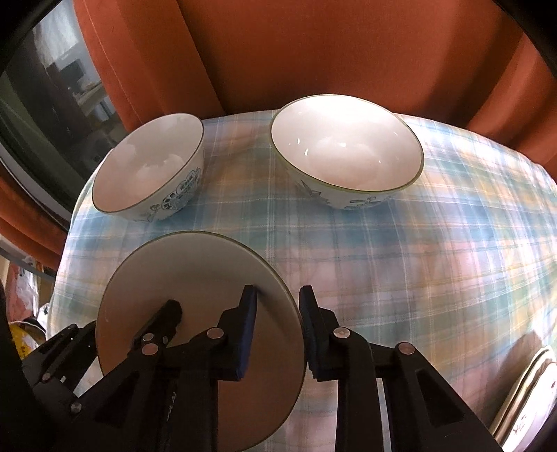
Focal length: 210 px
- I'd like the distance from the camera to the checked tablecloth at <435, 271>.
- roughly 6.2 inches
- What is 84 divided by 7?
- 84 divided by 7 is 12.
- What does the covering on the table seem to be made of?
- Woven fabric
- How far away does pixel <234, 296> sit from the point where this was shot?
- roughly 4.7 inches
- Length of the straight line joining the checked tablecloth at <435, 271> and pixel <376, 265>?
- roughly 2.5 inches
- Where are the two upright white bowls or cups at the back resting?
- They are on the table, in front of the orange-brown curtain.
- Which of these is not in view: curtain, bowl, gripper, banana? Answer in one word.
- Banana
